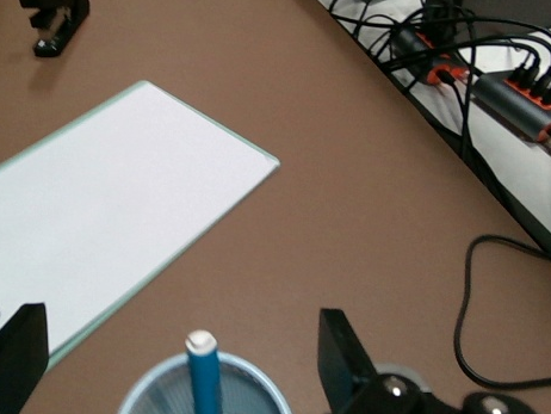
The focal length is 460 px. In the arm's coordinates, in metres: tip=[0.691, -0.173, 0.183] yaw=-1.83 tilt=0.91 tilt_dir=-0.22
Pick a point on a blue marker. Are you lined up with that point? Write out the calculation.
Blue marker: pixel (199, 344)
Spot straight below the gripper: (206, 401)
Offset right in the picture ~ -0.002 m
Offset up in the picture ~ 0.018 m
Picture right, in the arm's axes = (cos(yaw), sin(yaw)) = (cos(-1.83), sin(-1.83)) = (-0.256, -0.967)
Picture up, in the arm's axes = (-sin(yaw), cos(yaw)) = (0.967, -0.256)
Move = offset right * picture right + offset up * picture up = -0.002 * (-0.256, -0.967) + 0.018 * (0.967, -0.256) = (0.018, -0.003) m
Target = tip + move = (0.691, -0.173) + (0.018, -0.003) = (0.709, -0.176) m
Length of the move = sqrt(0.018**2 + (-0.003)**2) = 0.018 m
Lined up (within 0.02 m)? 0.018 < 0.02, so yes
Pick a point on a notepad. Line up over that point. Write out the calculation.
Notepad: pixel (78, 220)
Spot straight below the gripper: (206, 401)
Offset right in the picture ~ -0.128 m
Offset up in the picture ~ 0.187 m
Picture right, in the arm's axes = (cos(yaw), sin(yaw)) = (cos(-1.83), sin(-1.83)) = (-0.256, -0.967)
Picture up, in the arm's axes = (-sin(yaw), cos(yaw)) = (0.967, -0.256)
Move = offset right * picture right + offset up * picture up = -0.128 * (-0.256, -0.967) + 0.187 * (0.967, -0.256) = (0.214, 0.076) m
Target = tip + move = (0.691, -0.173) + (0.214, 0.076) = (0.905, -0.097) m
Length of the move = sqrt(0.214**2 + 0.076**2) = 0.227 m
Lined up to begin with (within 0.02 m)? 0.227 >= 0.02, so no
